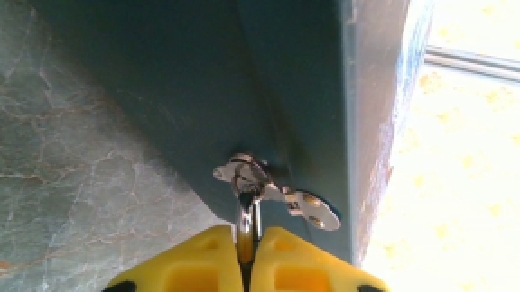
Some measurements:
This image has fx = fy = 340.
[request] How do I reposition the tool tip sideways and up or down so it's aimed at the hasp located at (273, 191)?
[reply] Right by 0.8 centimetres, up by 0.8 centimetres.
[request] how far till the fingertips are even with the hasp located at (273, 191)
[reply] 1.5 centimetres.
